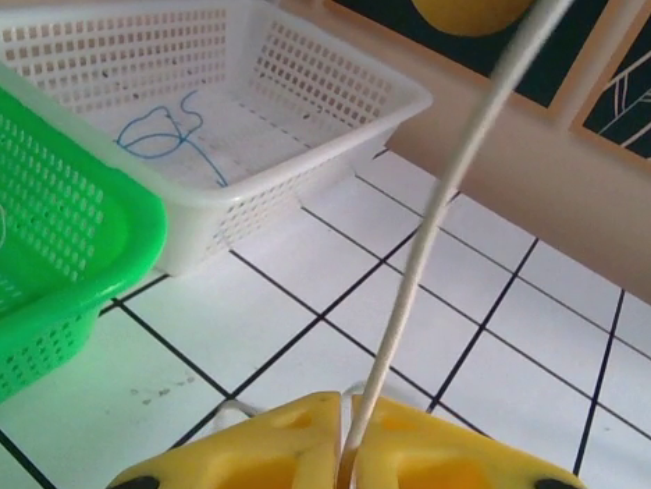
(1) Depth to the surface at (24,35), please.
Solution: The depth is 16.5 in.
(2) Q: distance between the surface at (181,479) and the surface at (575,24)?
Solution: That's roughly 24.7 in.
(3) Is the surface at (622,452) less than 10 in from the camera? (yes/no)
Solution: No
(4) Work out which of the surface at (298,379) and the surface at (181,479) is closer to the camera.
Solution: The surface at (181,479), it seems.
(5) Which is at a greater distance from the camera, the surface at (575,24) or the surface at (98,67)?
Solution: The surface at (575,24) is the farther one.
